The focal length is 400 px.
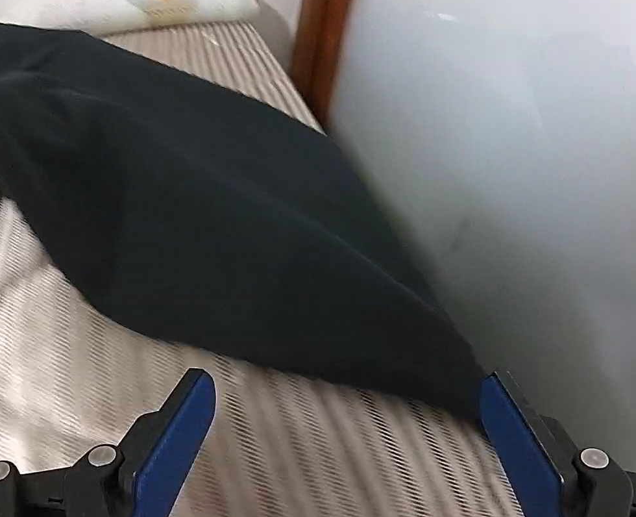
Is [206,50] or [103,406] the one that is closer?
[103,406]

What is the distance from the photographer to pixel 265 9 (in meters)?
0.44

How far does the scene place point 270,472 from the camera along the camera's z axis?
12.8 centimetres

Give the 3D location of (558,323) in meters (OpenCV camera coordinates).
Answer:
(0.164, 0.044, 0.237)

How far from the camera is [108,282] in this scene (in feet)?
0.53

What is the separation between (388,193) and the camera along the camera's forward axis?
41.9 centimetres

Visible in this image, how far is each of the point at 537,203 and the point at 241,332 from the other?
21.0 cm

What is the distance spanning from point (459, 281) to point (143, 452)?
30.6cm

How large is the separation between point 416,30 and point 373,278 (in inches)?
11.23

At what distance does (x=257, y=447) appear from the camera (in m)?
0.13

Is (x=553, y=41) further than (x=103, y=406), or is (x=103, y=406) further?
(x=553, y=41)

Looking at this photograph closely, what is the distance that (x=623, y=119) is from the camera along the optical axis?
0.17 metres

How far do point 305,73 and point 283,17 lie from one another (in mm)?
86

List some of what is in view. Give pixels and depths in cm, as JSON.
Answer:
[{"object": "striped bed", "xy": [315, 476], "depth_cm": 12.9}, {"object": "white wall", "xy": [601, 117], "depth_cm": 17.9}]

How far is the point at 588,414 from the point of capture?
21.1 centimetres

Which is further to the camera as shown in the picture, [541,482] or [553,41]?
[553,41]

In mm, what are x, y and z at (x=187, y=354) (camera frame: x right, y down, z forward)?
(-54, 39, 154)

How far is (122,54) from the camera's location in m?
0.27
